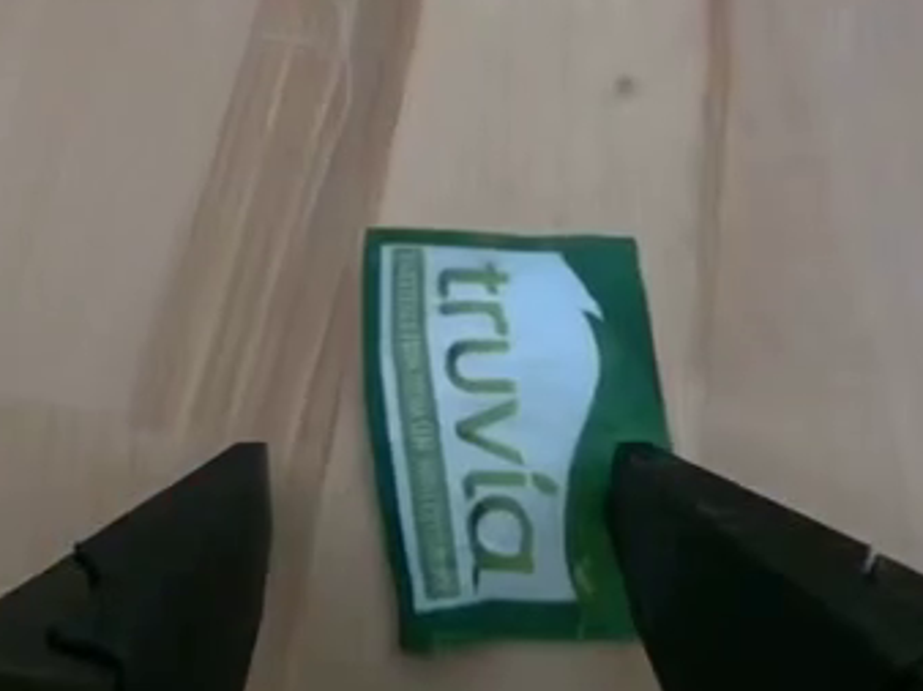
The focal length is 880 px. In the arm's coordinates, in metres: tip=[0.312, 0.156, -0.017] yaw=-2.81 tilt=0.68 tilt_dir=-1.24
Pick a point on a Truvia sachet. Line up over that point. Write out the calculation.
Truvia sachet: pixel (514, 443)
Going straight down, the gripper lands at: (436, 474)
Offset right in the picture ≈ 0.008 m
Offset up in the picture ≈ 0.002 m
Picture right, in the arm's axes = (cos(yaw), sin(yaw)) = (cos(-2.81), sin(-2.81)) = (-0.946, -0.326)
Picture up, in the arm's axes = (-sin(yaw), cos(yaw)) = (0.326, -0.946)
Move = offset right × picture right + offset up × picture up = 0.008 × (-0.946, -0.326) + 0.002 × (0.326, -0.946) = (-0.007, -0.005) m
New position = tip + move = (0.312, 0.156) + (-0.007, -0.005) = (0.305, 0.151) m
Distance to move = √((-0.007)² + (-0.005)²) = 0.009 m
Lined up already (within 0.02 m)? 0.009 < 0.02, so yes
